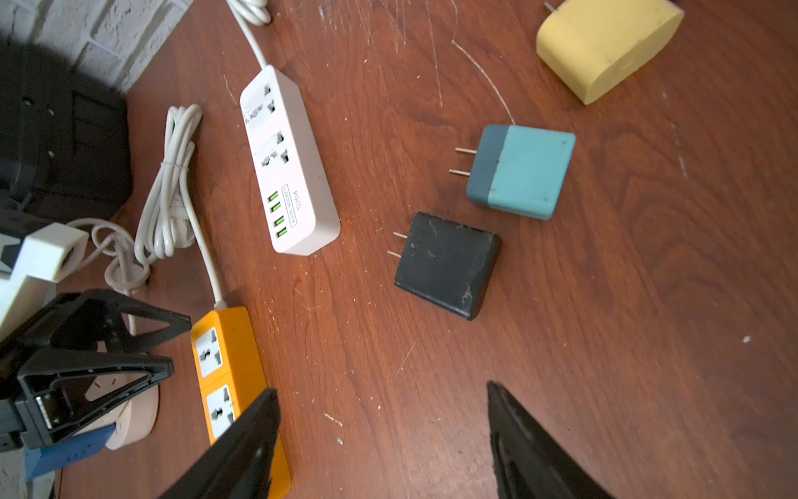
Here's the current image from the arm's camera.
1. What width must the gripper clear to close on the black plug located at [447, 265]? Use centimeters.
roughly 5.1 centimeters
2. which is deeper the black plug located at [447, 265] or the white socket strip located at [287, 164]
Probably the white socket strip.
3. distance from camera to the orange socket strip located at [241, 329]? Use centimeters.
26.5 centimeters or so.
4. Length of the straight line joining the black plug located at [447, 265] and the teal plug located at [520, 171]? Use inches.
Somewhere around 2.3 inches.
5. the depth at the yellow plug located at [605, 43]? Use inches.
The depth is 5.1 inches.
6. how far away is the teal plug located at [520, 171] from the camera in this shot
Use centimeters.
It's about 14.4 centimeters away.
